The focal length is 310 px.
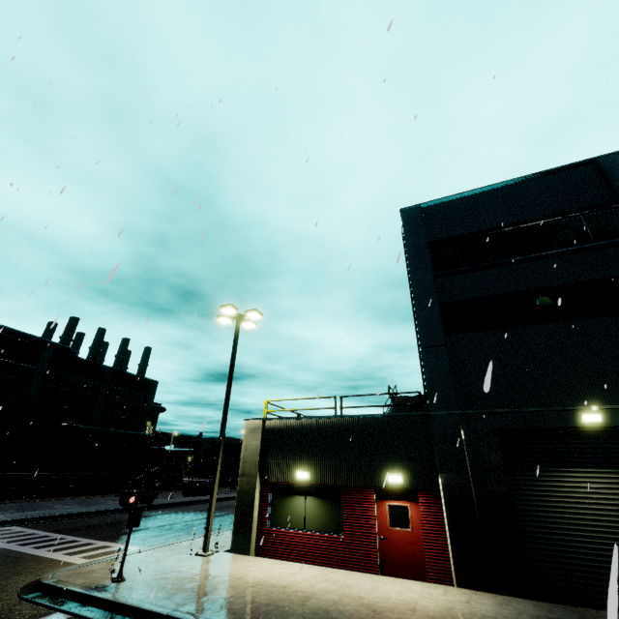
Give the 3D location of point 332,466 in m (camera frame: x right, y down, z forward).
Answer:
(0.88, 6.11, 12.04)

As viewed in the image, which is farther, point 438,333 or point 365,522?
point 438,333

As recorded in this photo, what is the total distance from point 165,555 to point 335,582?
256 inches

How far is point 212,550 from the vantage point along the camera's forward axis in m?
11.7

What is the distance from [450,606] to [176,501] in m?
27.5

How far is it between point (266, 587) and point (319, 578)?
178cm

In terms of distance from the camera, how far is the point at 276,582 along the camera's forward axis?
902 cm

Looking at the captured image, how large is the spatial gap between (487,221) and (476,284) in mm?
3309

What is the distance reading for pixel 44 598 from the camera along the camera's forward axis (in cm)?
805

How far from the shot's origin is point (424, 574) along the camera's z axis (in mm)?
9719

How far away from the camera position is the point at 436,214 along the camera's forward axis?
596 inches

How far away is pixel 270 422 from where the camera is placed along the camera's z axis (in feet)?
45.5

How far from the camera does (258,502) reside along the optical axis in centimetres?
1255

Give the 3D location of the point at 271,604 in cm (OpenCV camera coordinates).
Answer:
(-93, 722, 756)

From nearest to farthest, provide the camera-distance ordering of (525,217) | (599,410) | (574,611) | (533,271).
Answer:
(574,611) → (599,410) → (533,271) → (525,217)

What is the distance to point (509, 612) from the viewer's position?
7527 millimetres

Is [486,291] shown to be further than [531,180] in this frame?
No

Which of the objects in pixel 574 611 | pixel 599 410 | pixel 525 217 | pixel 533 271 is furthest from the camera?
pixel 525 217

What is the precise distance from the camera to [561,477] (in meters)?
9.60

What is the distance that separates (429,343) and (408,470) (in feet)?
15.6

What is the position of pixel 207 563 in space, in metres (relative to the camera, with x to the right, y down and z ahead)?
(-3.50, 8.71, 10.62)

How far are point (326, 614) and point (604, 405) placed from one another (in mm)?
10025
